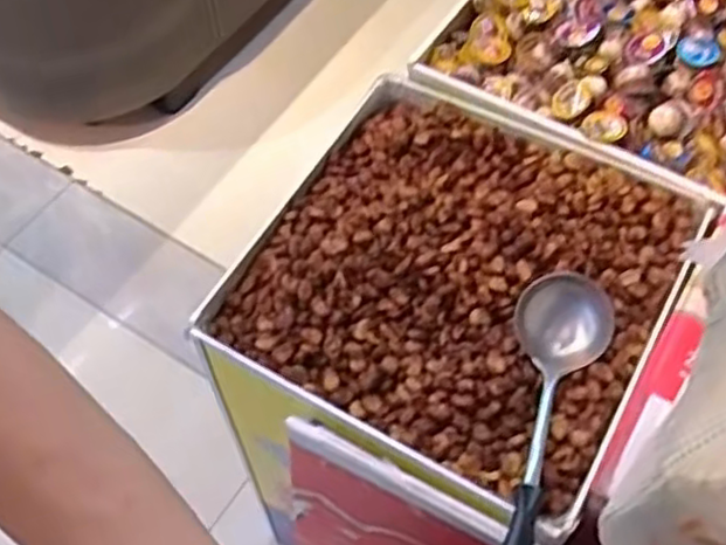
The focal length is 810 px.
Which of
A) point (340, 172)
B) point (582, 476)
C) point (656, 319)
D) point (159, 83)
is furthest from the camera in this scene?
point (159, 83)

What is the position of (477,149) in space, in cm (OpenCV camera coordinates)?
(13.0, -14.1, 92.7)

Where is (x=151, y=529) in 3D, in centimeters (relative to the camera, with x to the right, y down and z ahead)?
(-8.7, 10.6, 32.9)

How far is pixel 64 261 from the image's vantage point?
5.939ft

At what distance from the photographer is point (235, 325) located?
0.827m

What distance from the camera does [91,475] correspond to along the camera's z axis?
324mm

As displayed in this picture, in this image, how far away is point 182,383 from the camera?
70.26 inches

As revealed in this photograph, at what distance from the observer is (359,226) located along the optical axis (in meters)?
0.864

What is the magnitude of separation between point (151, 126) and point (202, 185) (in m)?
0.215

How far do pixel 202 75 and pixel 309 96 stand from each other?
0.870ft

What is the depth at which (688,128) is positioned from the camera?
3.046 feet

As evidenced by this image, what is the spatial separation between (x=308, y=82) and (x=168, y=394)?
2.830 feet

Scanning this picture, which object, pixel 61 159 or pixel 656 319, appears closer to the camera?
pixel 656 319

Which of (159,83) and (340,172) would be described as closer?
(340,172)

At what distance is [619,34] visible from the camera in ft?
3.146

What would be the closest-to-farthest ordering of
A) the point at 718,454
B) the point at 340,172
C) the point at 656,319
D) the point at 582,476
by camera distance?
1. the point at 718,454
2. the point at 582,476
3. the point at 656,319
4. the point at 340,172

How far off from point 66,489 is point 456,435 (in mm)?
484

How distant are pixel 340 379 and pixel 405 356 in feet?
0.226

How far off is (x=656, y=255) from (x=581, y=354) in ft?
0.488

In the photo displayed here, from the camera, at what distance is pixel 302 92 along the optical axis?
202.0 centimetres

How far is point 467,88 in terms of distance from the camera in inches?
38.15

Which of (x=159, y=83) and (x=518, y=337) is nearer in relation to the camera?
(x=518, y=337)

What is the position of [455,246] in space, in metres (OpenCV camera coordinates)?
(0.096, -0.027, 0.847)
